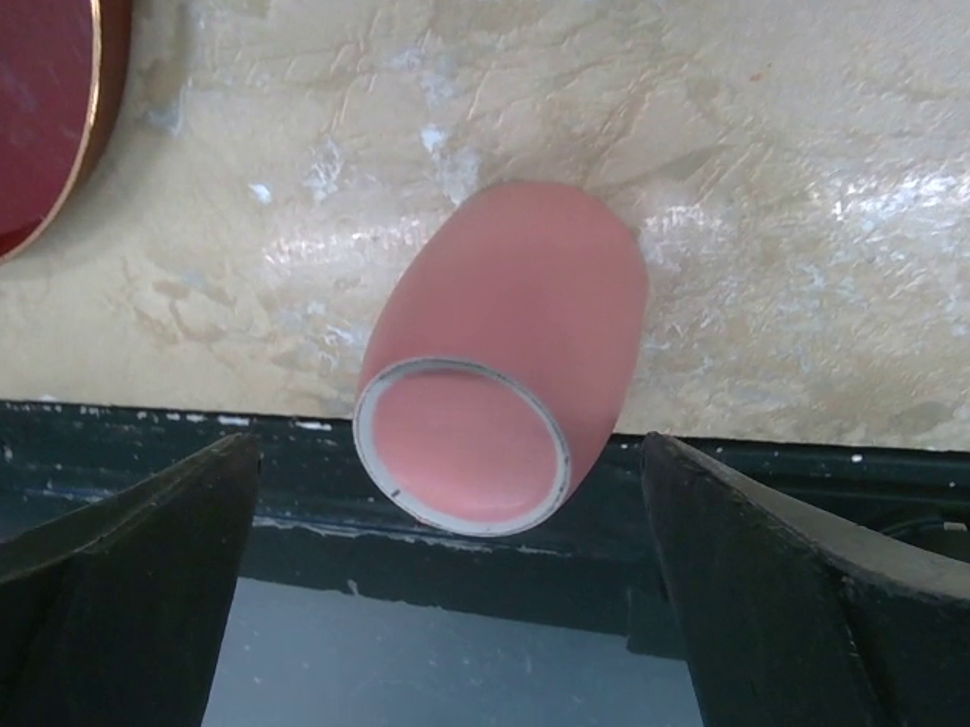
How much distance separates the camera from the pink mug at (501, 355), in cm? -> I'd say 15.8 cm.
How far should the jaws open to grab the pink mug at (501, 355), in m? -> It's about 0.070 m across.
